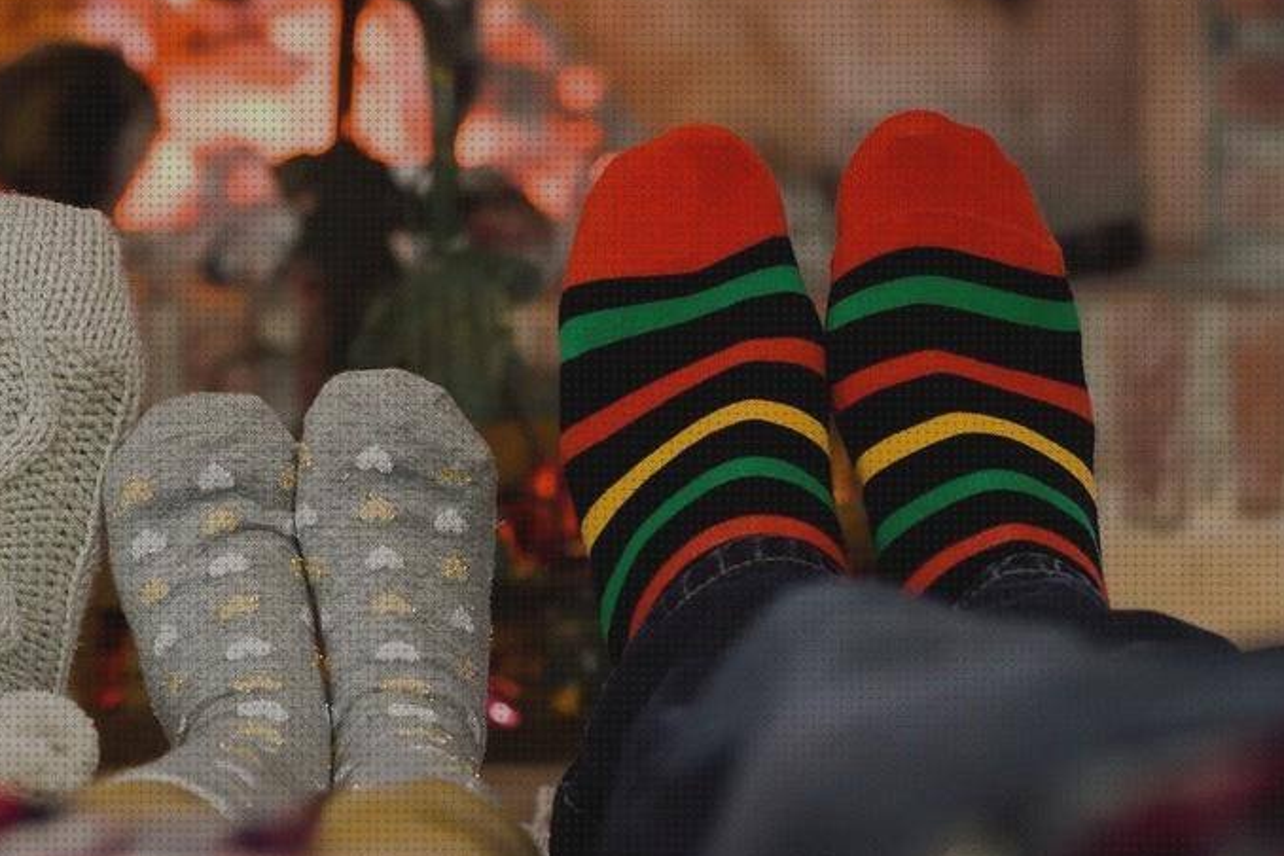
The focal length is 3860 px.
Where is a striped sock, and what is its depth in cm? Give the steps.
Position in the image: (690, 374)
Edges: (637, 631), (684, 127)
Apparent size = sqrt((684 - 637)**2 + (631 - 127)**2) = 506 px
True size ~ 19.6 cm
Depth = focal length * true size / apparent size = 3860 * 19.6 / 506 = 149.5 cm
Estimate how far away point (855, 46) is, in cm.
219.3
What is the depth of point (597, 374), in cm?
150.7
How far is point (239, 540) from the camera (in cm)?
146.3
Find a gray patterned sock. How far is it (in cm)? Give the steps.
Position in the image: (222, 605)
Edges: (182, 396), (256, 817)
Apparent size = sqrt((256 - 182)**2 + (817 - 396)**2) = 427 px
True size ~ 16.0 cm
Depth = focal length * true size / apparent size = 3860 * 16.0 / 427 = 144.6 cm
